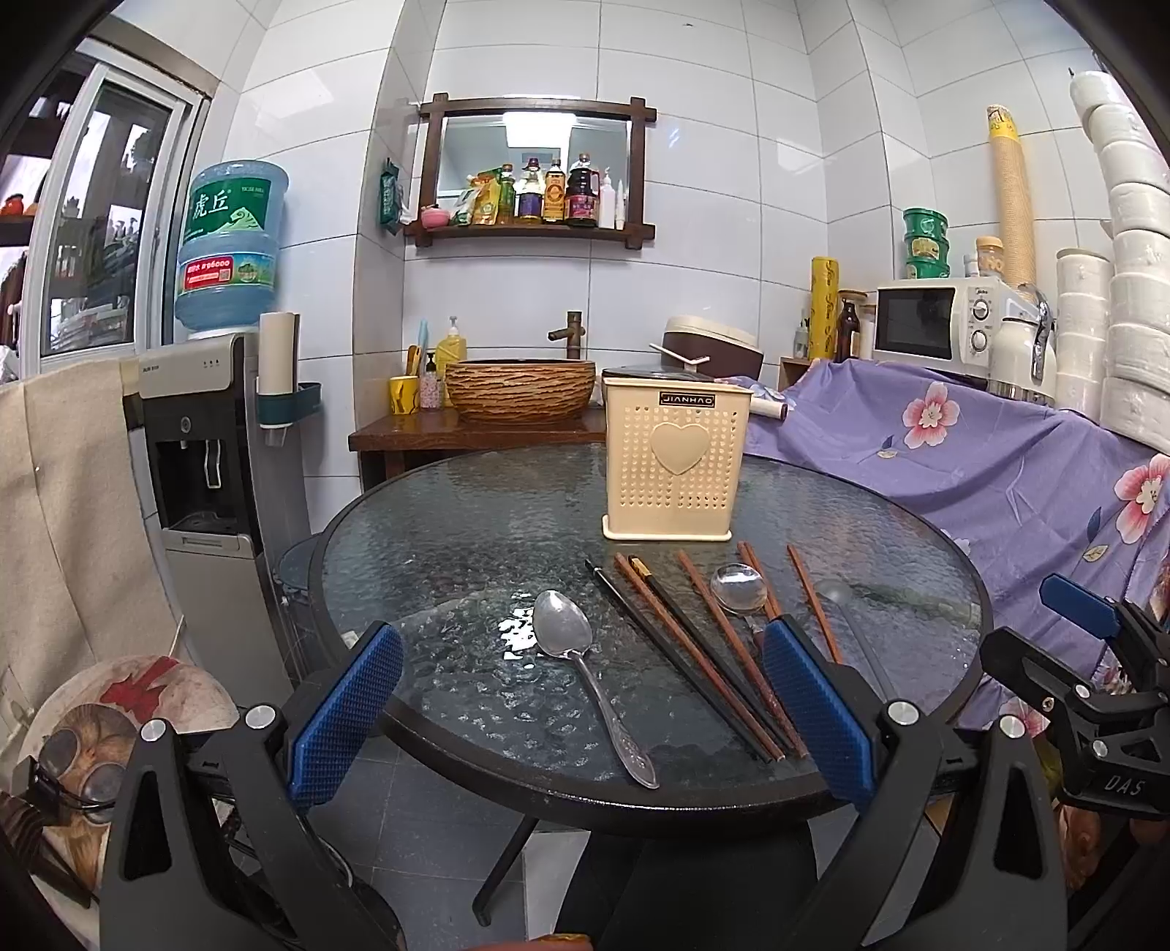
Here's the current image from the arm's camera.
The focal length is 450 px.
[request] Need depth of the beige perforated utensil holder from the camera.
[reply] About 41.2 centimeters
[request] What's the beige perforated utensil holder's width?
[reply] About 13.2 centimeters
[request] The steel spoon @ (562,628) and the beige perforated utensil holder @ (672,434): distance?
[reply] About 21.7 centimeters
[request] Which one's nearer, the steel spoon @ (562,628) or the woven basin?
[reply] The steel spoon
